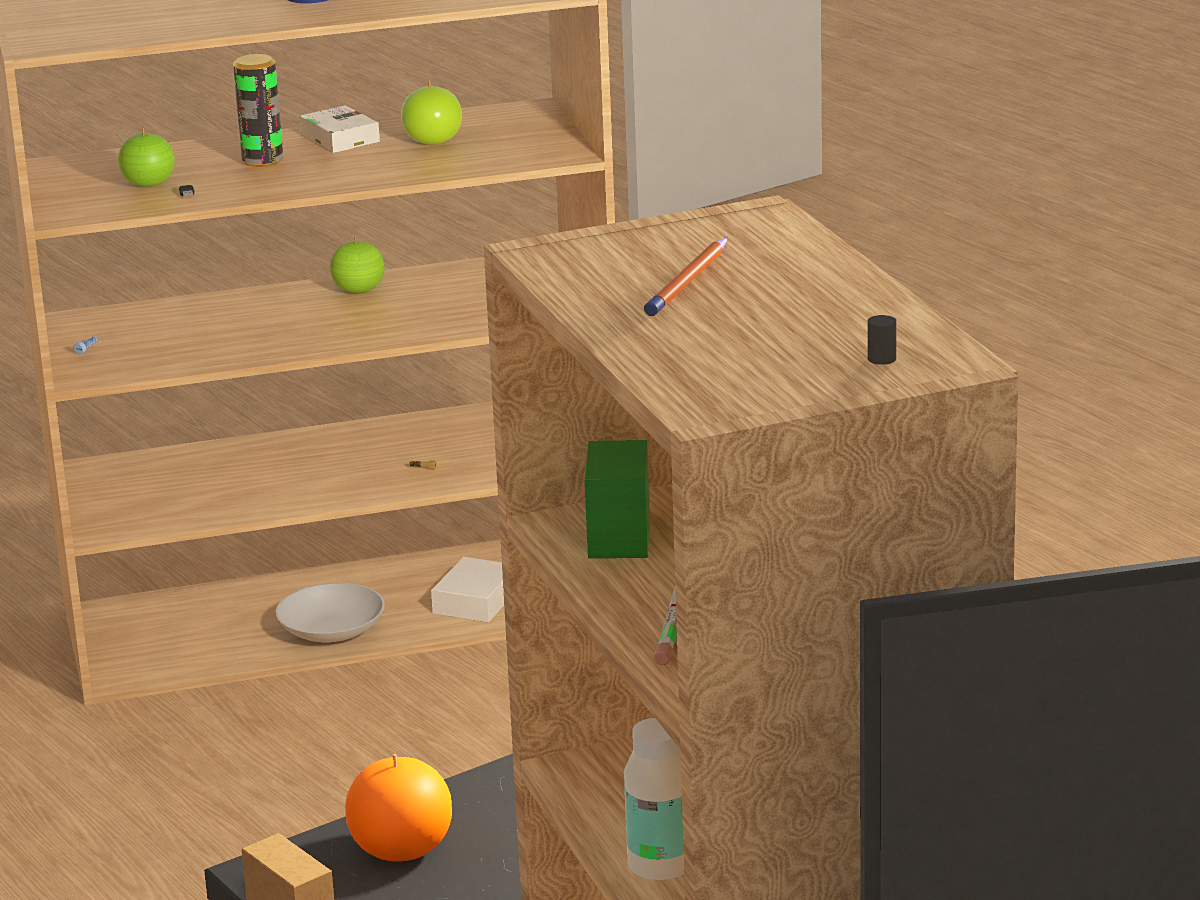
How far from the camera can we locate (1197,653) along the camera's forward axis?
63.53 inches

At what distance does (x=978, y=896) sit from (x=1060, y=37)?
4882 millimetres

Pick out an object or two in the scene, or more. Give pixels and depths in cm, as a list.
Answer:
- pen (684,277): 181.6 cm
- block (617,499): 188.6 cm

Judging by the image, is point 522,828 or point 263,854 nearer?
point 522,828

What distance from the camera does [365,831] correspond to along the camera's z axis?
226.7 cm

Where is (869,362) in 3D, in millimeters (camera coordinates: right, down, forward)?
(153, -50, 1707)

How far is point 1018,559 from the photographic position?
416.1 centimetres

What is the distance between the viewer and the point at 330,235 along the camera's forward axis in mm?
5425

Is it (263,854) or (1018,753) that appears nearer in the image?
(1018,753)

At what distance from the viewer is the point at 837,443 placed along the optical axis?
5.425ft

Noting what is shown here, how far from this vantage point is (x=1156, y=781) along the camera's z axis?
1.642 m

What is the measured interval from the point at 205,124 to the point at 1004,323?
1875mm

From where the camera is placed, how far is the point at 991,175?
5.581m

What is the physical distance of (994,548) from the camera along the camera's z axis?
5.642 ft

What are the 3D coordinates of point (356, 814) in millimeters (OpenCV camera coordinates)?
(-184, 275, 2271)

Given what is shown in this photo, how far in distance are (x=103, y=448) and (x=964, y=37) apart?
2485 mm

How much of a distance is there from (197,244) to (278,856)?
129.72 inches
